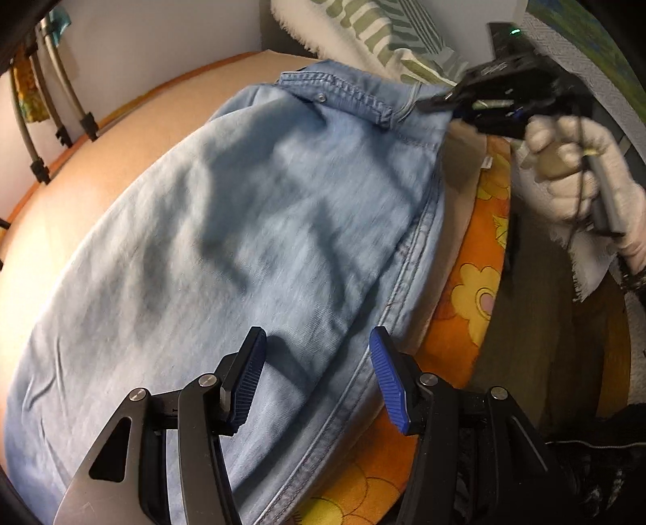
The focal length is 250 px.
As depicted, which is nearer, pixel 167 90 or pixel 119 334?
pixel 119 334

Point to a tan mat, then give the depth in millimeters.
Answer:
(133, 133), 222 millimeters

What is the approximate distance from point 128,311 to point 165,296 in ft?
0.085

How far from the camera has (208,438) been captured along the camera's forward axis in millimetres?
49

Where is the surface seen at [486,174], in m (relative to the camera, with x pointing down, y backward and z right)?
(-0.105, -0.222, 0.188)

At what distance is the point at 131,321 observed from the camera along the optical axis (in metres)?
0.106

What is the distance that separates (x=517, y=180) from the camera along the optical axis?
0.317 m

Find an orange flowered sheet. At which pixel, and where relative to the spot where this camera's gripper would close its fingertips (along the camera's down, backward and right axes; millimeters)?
(464, 291), offset (-18, -19, 99)

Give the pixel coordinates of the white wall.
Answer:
[161, 36]

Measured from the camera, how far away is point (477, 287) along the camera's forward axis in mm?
152

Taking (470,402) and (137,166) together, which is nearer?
(470,402)

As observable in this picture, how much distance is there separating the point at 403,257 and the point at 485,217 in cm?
11.8

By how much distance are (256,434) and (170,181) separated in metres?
0.147

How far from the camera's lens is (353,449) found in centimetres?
10.3

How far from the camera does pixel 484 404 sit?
61mm

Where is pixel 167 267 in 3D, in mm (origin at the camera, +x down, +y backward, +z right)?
(0, -118, -83)

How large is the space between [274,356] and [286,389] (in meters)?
0.016

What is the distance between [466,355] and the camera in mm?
129

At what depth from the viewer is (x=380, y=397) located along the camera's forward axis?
11.0 cm

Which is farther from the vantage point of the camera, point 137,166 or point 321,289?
point 137,166
